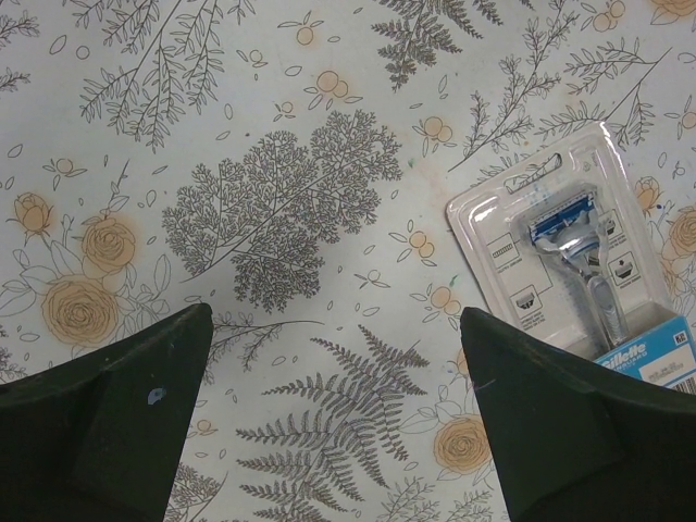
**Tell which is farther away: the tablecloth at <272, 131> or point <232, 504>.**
Point <232, 504> sits farther back.

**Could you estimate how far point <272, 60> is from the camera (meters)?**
0.212m or so.

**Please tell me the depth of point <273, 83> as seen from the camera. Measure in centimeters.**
Estimated at 21.4cm.

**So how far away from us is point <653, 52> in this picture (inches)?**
I'd say 9.0in.

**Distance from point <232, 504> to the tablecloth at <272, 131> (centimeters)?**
Roughly 22.1cm in a straight line.

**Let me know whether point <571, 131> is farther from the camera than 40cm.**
No.

